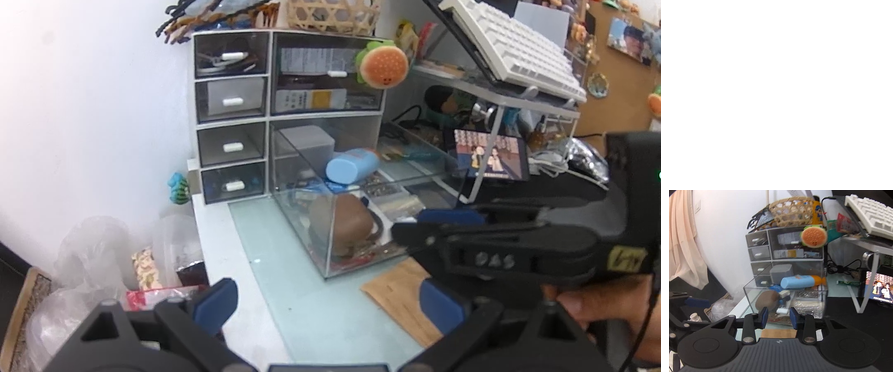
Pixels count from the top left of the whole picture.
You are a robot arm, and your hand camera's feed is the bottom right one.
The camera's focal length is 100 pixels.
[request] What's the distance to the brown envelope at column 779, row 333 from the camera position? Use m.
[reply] 0.183 meters
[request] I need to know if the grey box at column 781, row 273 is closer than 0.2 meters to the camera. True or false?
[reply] False
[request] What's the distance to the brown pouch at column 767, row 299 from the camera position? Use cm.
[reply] 19.7 centimeters
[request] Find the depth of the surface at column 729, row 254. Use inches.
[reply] 20.7 inches
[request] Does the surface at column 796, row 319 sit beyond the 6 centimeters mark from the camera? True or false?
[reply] True
